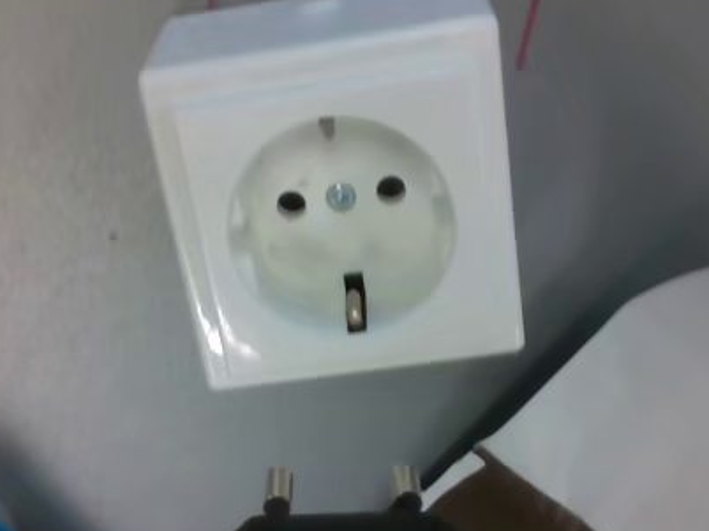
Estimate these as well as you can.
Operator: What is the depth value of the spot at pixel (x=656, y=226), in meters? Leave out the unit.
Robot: 0.244
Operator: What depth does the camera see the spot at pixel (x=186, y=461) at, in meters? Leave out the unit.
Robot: 0.265
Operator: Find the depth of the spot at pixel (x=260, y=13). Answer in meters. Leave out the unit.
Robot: 0.213
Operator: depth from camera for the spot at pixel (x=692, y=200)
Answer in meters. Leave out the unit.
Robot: 0.242
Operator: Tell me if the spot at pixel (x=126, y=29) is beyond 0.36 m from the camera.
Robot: no
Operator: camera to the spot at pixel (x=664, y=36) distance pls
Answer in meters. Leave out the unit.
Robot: 0.229
